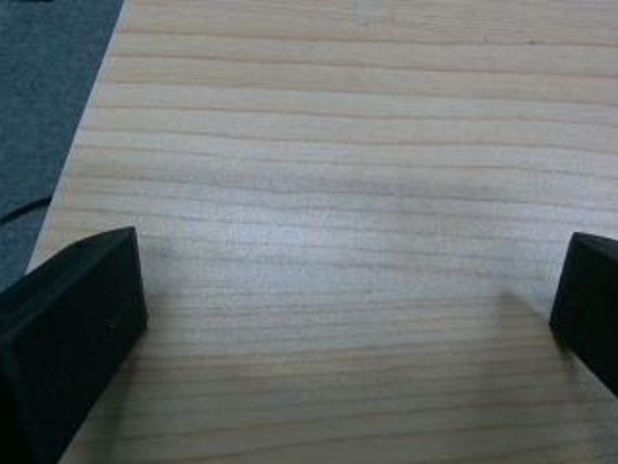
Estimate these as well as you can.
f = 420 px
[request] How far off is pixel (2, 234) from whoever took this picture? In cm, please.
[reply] 69.3 cm
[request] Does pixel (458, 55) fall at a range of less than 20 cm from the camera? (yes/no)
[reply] Yes
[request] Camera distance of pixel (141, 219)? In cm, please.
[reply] 11.0 cm
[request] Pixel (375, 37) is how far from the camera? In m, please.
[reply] 0.137 m
